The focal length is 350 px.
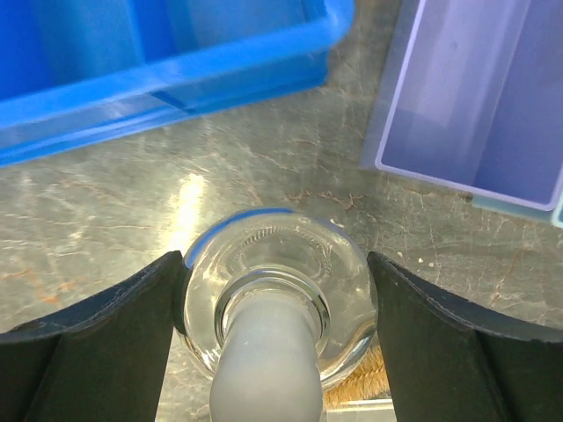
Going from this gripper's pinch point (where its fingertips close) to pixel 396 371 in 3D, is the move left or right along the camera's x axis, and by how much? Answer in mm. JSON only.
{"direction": "right", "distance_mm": 40}

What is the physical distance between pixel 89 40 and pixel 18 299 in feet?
0.599

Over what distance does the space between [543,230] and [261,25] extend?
21.3 centimetres

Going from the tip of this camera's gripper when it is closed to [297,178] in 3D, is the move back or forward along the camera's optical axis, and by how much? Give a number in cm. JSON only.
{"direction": "forward", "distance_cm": 6.8}

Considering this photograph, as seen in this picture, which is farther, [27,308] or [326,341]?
[27,308]

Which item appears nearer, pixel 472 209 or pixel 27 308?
pixel 472 209

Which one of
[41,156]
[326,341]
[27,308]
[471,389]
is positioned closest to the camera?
[471,389]

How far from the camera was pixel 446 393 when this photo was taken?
0.079 meters

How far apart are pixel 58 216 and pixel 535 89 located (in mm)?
288

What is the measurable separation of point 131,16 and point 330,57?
0.112 meters

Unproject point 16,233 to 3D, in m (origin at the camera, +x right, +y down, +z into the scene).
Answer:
(-0.181, 0.015, 0.234)

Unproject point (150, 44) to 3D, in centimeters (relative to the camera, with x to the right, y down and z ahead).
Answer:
(-6.2, -8.1, 16.4)

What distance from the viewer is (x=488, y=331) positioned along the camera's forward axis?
0.211 feet

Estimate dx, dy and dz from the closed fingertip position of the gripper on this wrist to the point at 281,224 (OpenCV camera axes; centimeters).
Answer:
(0.3, -1.6, -2.3)

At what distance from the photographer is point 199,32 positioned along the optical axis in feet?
0.682

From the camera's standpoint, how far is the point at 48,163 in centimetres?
22.7

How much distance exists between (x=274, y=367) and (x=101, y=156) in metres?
0.200

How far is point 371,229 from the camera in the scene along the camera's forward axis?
217 mm

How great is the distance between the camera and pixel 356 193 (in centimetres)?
21.5

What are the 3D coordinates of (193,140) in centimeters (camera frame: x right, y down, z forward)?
(-5.5, -4.5, 21.8)

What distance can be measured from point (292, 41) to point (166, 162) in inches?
4.97

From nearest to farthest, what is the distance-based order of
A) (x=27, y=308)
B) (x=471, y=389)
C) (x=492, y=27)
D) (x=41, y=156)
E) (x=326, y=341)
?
(x=471, y=389) < (x=326, y=341) < (x=492, y=27) < (x=41, y=156) < (x=27, y=308)

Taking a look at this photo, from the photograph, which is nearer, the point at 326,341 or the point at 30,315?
the point at 326,341

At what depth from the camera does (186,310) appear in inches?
4.84

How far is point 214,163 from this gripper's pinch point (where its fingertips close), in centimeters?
9.6

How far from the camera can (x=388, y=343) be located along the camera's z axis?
11.9 centimetres

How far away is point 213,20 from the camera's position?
0.207m
